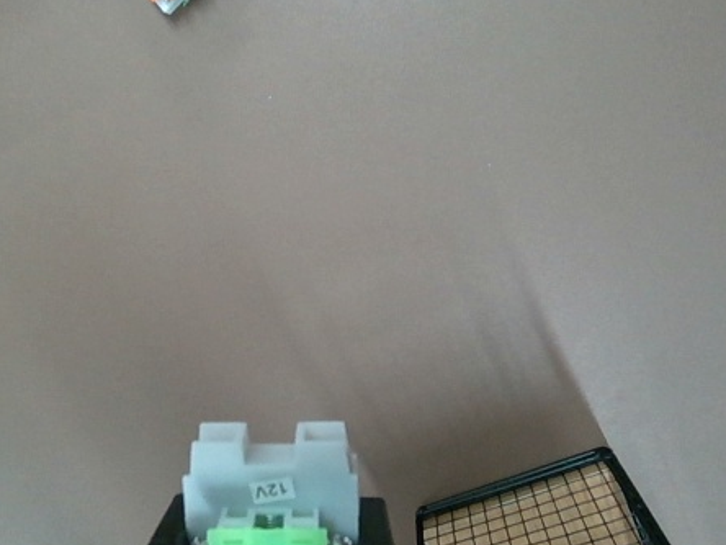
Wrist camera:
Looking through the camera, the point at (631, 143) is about 43.0 cm away.
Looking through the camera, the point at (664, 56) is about 41.6 cm away.
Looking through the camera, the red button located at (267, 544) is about 12.4 cm away.
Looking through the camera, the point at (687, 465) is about 48.7 cm away.
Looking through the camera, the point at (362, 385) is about 48.2 cm away.
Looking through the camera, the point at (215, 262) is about 46.2 cm away.
